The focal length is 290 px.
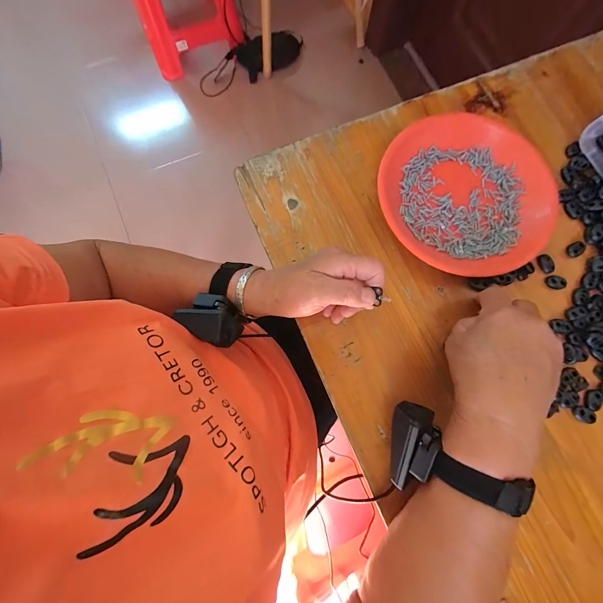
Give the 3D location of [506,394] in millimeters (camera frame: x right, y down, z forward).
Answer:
(155, 70, 215)

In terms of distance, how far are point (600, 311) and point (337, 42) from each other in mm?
1598

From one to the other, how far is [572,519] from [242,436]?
13.00 inches

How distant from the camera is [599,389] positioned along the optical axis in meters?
0.300

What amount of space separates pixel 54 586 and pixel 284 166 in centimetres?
37.9

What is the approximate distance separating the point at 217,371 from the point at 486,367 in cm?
22.7

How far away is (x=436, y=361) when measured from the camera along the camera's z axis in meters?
0.305

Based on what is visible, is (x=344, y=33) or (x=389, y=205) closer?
(x=389, y=205)

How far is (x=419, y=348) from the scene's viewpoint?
0.307 m

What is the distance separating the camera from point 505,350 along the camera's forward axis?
22.6 centimetres

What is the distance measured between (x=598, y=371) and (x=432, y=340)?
177mm

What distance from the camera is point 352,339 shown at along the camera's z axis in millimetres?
310

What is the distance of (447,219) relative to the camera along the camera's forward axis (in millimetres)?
332

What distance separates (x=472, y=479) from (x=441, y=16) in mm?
1618

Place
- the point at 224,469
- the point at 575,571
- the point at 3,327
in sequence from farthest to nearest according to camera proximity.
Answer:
1. the point at 575,571
2. the point at 224,469
3. the point at 3,327

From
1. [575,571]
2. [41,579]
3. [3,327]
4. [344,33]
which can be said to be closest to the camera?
[41,579]

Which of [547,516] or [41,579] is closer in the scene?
[41,579]

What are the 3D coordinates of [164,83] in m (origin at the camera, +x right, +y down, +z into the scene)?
(-0.672, -1.069, 1.403)

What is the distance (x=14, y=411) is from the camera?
5.92 inches

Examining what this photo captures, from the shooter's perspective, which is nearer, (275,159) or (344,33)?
(275,159)

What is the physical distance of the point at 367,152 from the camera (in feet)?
1.167

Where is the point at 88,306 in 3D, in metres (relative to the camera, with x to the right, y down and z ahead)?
(-0.153, 0.004, 0.205)

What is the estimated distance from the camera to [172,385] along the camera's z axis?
219mm
